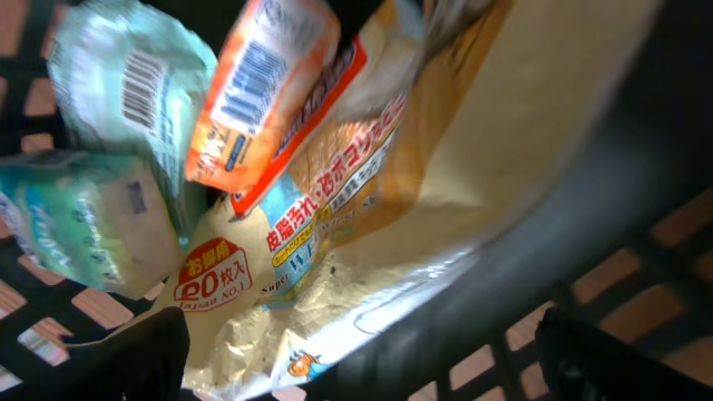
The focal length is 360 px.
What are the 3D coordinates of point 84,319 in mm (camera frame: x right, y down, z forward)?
(-124, 53, 161)

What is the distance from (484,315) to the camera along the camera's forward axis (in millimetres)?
176

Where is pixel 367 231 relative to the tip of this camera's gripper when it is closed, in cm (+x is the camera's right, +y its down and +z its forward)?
(0.3, -2.6, 0.3)

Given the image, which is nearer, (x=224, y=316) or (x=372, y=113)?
(x=372, y=113)

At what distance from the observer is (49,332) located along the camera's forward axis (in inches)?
5.96

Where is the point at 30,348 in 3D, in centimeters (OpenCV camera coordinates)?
(-13.3, 6.0, 14.5)

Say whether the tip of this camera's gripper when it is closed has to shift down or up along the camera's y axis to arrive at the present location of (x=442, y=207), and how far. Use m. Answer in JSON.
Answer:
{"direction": "up", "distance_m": 0.032}

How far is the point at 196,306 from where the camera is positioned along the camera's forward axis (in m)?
0.139

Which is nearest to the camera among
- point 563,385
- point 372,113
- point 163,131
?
point 563,385

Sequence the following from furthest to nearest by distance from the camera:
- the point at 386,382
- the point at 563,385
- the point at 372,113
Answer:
1. the point at 386,382
2. the point at 372,113
3. the point at 563,385

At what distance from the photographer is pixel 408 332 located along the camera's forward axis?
19.4cm

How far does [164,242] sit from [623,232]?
185 mm

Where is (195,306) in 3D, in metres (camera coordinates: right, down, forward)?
(-0.063, 0.041, 0.140)

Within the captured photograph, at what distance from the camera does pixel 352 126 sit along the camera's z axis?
0.362 feet

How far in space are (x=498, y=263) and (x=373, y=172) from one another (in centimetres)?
8.8

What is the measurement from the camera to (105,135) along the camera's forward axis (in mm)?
138

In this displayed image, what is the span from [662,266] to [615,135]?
4.8cm

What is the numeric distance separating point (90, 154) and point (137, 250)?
41 mm

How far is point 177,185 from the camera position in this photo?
5.63 inches

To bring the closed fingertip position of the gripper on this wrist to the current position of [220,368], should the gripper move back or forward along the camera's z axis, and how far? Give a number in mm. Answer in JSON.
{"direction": "forward", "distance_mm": 21}

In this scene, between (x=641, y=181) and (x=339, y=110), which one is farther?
(x=641, y=181)

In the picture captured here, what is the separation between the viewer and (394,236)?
0.094m

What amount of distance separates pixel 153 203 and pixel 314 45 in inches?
3.55

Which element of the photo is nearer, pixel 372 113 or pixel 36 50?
pixel 372 113

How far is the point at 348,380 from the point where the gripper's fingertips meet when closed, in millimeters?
137

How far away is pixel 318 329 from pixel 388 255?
0.029 meters

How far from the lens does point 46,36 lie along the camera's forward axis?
0.142 meters
